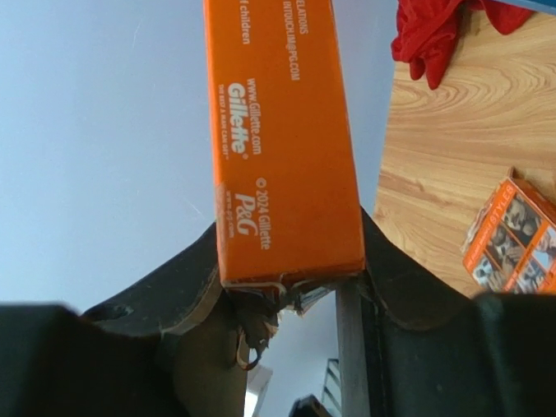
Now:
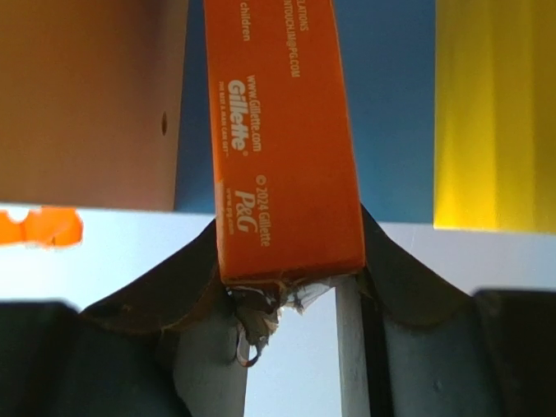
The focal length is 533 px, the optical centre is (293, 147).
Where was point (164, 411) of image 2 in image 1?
on the gripper
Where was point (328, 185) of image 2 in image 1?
moved
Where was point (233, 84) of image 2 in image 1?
moved
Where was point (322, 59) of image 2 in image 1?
moved
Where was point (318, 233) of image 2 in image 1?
moved
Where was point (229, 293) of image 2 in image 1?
on the gripper
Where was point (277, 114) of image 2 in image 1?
moved
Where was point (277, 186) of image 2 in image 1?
moved
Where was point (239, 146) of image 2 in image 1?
moved
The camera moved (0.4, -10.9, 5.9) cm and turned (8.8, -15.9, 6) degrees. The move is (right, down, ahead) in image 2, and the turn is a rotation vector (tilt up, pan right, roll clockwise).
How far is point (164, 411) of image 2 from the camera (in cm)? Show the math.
Same point in image 1: it moves with the camera, so can't triangulate
Depth by eye ~ 5.9 cm
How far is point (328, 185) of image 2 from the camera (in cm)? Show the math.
Same point in image 1: it moved, so can't triangulate
Depth by eye ~ 9.4 cm
